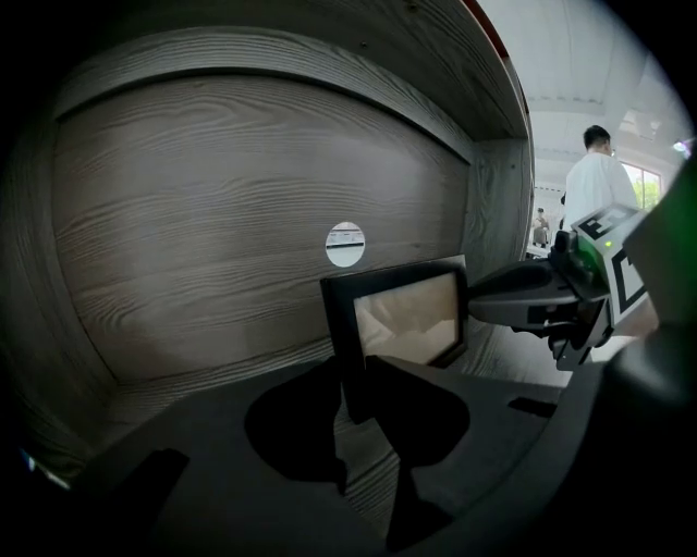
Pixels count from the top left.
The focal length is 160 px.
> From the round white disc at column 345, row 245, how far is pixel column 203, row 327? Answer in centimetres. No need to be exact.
17 centimeters.
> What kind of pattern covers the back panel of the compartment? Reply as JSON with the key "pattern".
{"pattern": "wood grain"}
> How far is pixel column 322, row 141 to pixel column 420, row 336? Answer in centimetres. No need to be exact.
20 centimeters.
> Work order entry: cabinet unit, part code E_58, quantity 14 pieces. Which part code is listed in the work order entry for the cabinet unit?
The part code listed is E_58.
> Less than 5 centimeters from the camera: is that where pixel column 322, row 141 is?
No.
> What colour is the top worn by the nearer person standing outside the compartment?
The person's top is white.
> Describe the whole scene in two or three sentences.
A wide-angle view looks into a boxy compartment, where dark gripper fingers are at a black-framed rectangular object. A second gripper-like device with black-and-white markers reaches in from the right. Beyond the compartment, people can be seen in a bright room with a window.
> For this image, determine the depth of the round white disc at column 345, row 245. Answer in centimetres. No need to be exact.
18 centimeters.
